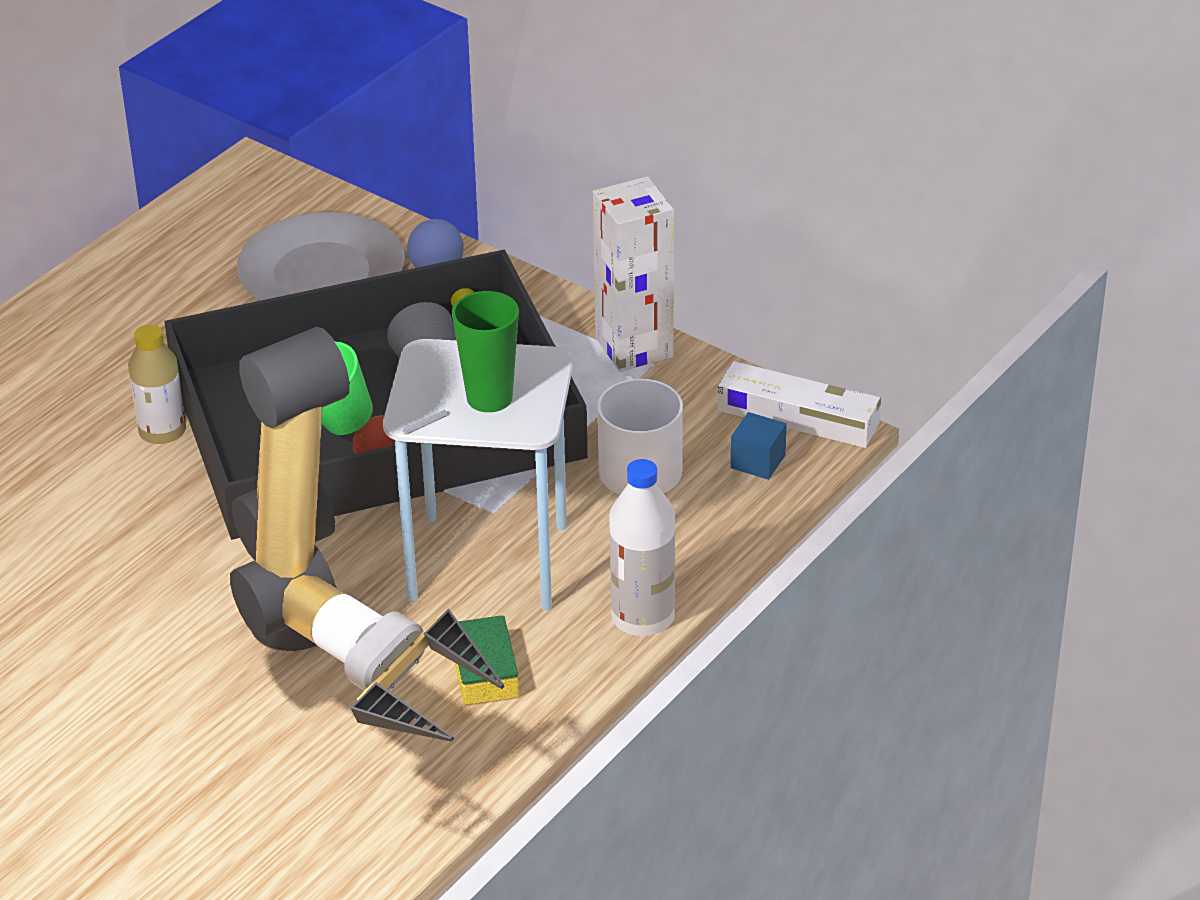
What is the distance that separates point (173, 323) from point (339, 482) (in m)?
0.32

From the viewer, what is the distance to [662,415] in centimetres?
315.1

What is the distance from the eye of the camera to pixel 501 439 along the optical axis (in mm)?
2838

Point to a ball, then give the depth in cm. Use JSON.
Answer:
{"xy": [434, 243], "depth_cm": 338.3}

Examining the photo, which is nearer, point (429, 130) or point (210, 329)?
point (210, 329)

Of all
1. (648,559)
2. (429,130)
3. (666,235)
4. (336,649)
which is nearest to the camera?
(336,649)

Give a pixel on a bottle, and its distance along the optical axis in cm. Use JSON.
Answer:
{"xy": [642, 554], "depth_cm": 288.7}

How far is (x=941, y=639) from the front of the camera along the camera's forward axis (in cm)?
293.2

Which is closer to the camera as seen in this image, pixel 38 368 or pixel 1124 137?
pixel 38 368

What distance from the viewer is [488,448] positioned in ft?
10.23

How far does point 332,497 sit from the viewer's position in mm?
3089

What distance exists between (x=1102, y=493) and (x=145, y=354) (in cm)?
174.9

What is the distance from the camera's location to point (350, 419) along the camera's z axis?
310.7 cm

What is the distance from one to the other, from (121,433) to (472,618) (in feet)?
1.65

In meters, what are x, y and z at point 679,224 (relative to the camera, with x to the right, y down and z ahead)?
(0.134, -0.380, 4.884)

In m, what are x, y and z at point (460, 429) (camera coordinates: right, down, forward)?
(-0.137, -0.020, 2.851)

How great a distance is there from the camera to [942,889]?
324.5 centimetres

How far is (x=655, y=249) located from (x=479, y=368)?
43.0cm

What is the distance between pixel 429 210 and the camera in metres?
4.67
